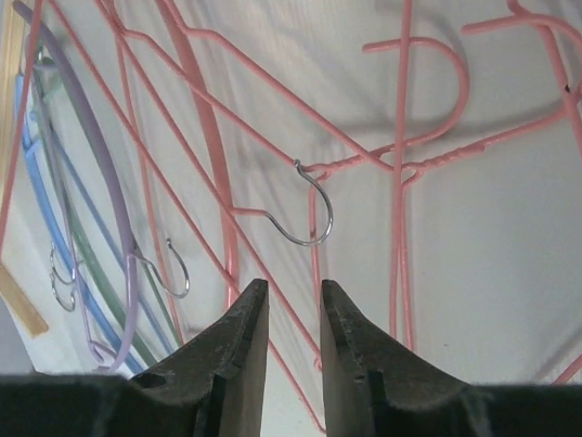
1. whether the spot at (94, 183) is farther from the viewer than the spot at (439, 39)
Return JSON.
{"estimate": true}
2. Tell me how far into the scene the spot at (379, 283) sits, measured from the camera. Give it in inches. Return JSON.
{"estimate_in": 12}
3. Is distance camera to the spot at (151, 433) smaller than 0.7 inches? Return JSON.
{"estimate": false}
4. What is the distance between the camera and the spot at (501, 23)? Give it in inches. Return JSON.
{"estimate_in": 8}
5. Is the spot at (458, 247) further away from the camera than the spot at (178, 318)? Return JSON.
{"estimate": false}
